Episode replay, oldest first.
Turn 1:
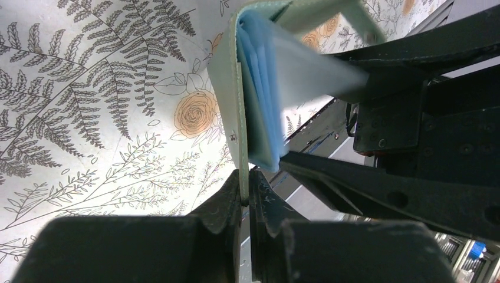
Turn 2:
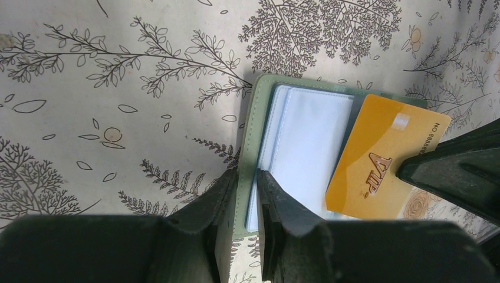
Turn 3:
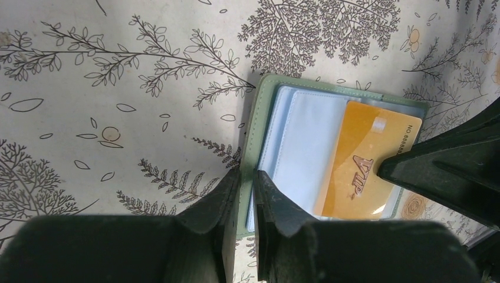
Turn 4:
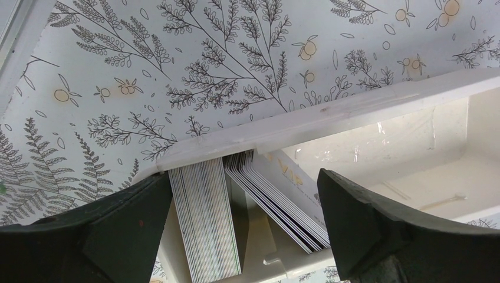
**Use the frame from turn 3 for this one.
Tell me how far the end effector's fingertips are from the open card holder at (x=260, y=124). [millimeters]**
about 31mm

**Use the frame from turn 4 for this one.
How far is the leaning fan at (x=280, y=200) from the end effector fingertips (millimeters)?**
about 26mm

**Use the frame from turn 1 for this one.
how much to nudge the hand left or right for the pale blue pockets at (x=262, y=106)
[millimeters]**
right 7mm

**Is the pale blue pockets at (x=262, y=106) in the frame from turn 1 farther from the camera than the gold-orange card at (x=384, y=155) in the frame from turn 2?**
no

